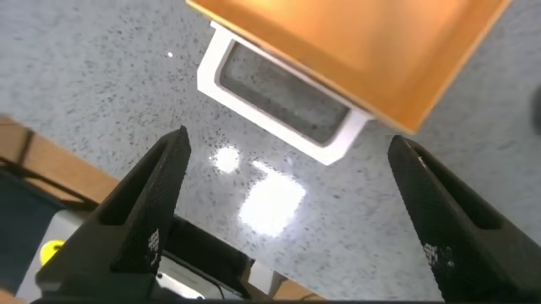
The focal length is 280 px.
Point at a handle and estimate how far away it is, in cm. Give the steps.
Position in the image: (327, 152)
Edge pixels: (204, 54), (351, 141)
Size in pixels = sqrt((351 - 204)^2 + (141 - 54)^2) = 171 px
Physical size ≈ 14.6 cm
Distance from the camera = focal length * physical size / size in pixels = 280 * 14.6 / 171 = 23.9 cm
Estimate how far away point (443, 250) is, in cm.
8.6
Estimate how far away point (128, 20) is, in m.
0.267
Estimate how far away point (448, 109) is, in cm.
25.4
